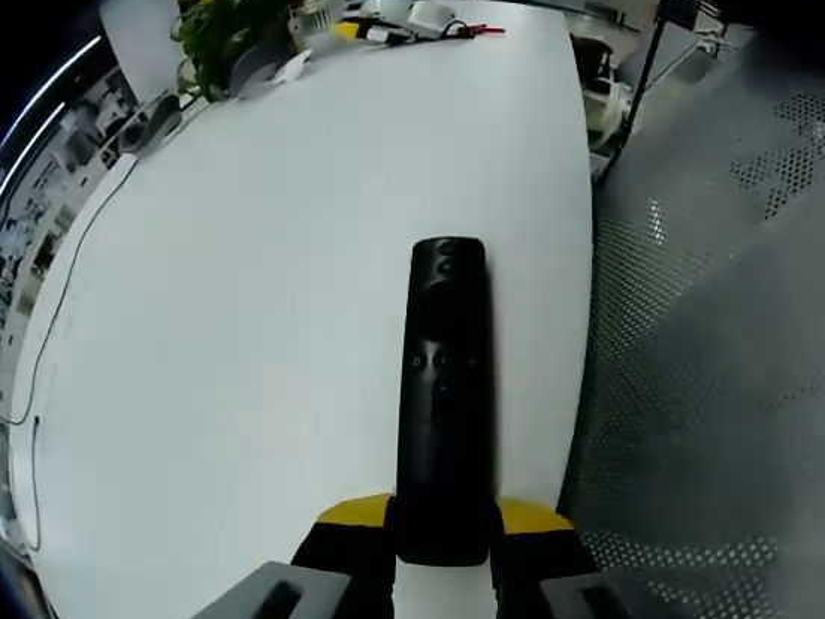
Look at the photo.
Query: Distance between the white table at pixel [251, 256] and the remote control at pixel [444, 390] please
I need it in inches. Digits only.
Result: 6.3
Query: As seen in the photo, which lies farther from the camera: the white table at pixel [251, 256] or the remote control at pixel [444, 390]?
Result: white table
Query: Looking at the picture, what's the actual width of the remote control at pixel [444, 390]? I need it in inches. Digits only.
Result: 1.4
